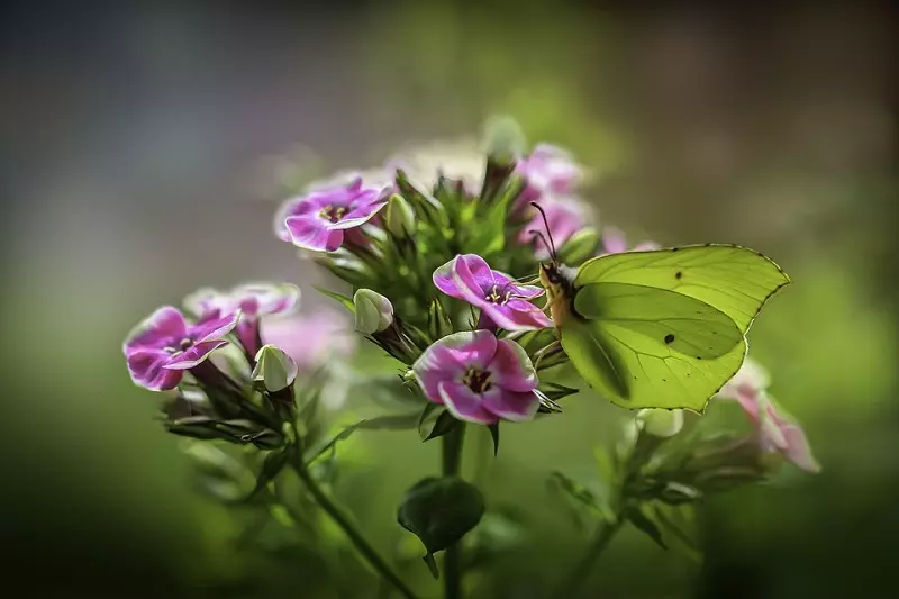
Q: What's the depth of the pink petal at (453, 360) in this frame?
A: 180 millimetres
Q: Give me the range from the camera to the magenta flower at (479, 378).
A: 181 millimetres
Q: Find the depth of the butterfly forewing.
A: 200 millimetres
Q: Does the green leaf at (363, 426) sit beyond the 90 millimetres mark from the camera? (Y/N)
A: Y
Q: What is the true 3D distance from point (165, 364) to the pink petal at (453, 360)?
A: 43 millimetres
